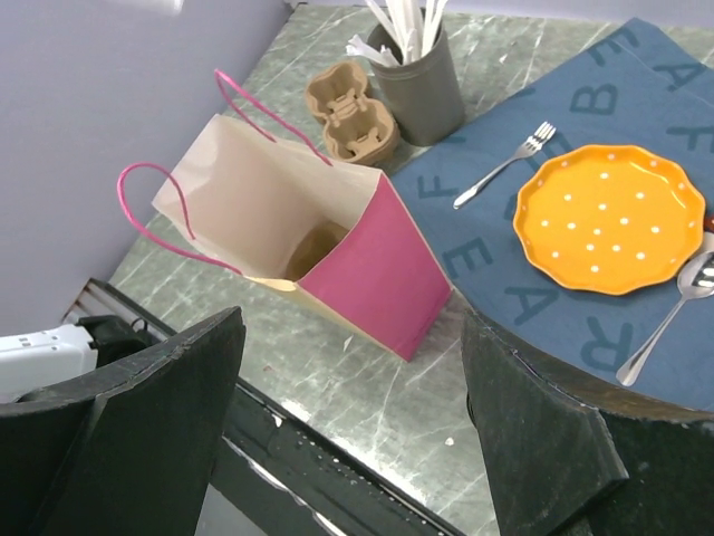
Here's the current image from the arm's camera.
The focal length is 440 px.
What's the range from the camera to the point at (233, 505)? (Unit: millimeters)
Looks like 551 mm.

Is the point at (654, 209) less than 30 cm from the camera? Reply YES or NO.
NO

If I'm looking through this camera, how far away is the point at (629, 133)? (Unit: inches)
22 in.

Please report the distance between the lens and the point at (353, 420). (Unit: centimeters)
It's about 54 cm away.

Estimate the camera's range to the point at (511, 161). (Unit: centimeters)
Looks like 60 cm.

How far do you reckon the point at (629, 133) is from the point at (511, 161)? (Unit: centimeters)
It comes to 15 cm.

